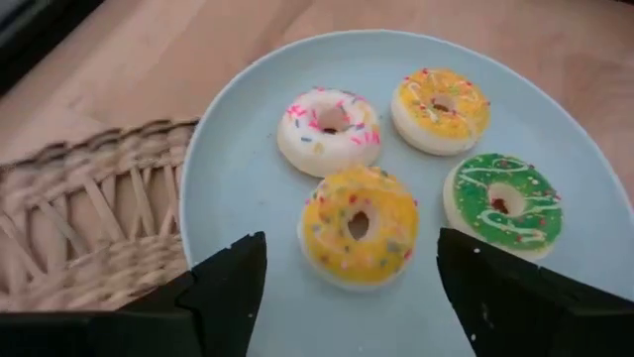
- end effector tip to the white pink-sprinkled donut at (329, 129) distance: 48 mm.
- fingertip plane to the yellow sprinkled donut at (359, 223): 10 mm.
- fingertip plane to the green iced donut at (504, 202): 17 mm.
- gripper lateral delta to the yellow sprinkled donut at (359, 223): Right: 4 mm.
- sideways and up-down gripper shift to the green iced donut at (504, 202): Right: 62 mm, up: 5 mm.
